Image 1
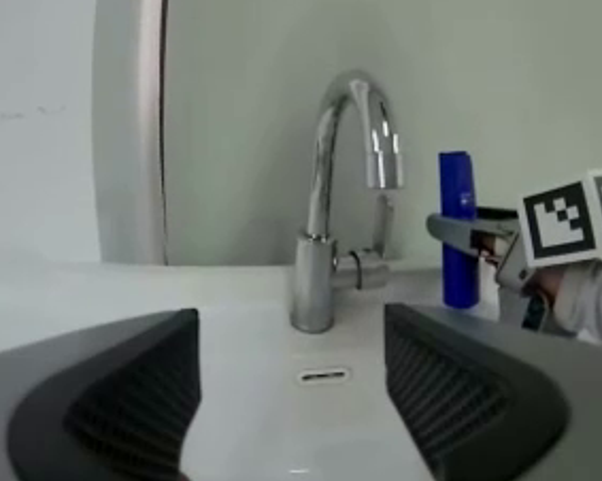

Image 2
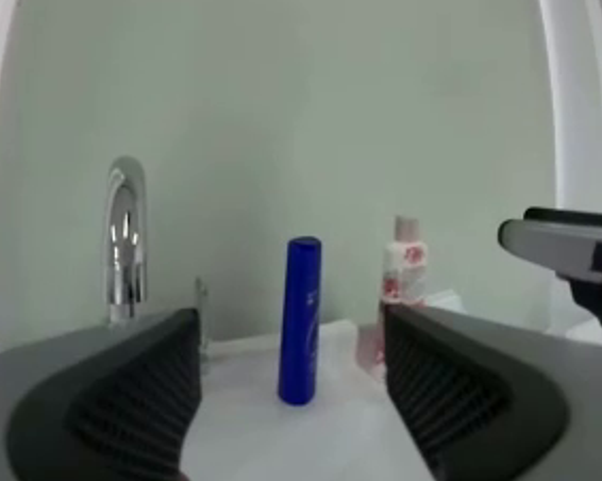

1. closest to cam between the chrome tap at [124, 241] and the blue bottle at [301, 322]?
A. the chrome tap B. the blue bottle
A. the chrome tap
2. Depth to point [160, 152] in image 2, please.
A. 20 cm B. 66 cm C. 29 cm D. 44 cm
D. 44 cm
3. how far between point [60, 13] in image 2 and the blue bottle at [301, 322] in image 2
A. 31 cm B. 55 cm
B. 55 cm
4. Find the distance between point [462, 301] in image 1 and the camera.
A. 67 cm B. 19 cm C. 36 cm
C. 36 cm
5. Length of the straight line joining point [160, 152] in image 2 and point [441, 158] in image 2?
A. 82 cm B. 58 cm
B. 58 cm
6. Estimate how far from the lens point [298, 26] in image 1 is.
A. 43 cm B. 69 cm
A. 43 cm
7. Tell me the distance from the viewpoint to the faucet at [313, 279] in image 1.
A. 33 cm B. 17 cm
A. 33 cm
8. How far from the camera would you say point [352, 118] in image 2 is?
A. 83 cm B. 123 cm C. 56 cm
C. 56 cm
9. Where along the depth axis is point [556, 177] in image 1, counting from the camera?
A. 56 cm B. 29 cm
A. 56 cm
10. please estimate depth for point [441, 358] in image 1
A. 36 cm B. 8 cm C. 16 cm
B. 8 cm
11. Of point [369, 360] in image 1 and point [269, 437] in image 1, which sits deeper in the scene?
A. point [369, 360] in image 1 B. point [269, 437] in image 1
A. point [369, 360] in image 1
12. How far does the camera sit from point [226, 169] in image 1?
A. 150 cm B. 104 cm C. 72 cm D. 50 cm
D. 50 cm
